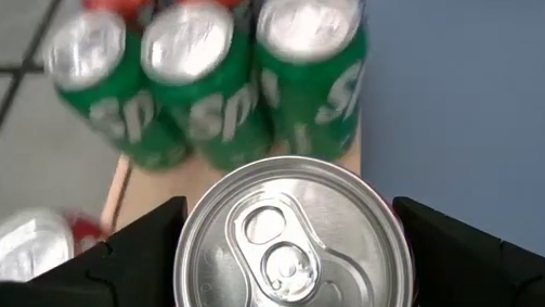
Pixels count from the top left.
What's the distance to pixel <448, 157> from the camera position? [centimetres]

It's roughly 31.7 centimetres from the lens.

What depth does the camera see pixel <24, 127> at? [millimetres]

1505 millimetres from the camera.

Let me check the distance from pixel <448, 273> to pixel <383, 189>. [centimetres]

Estimated: 23.8 centimetres.

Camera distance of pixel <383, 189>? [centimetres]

31.2 centimetres or so.

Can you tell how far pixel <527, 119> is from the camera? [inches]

That's 12.8 inches.

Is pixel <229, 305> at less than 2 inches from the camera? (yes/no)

no

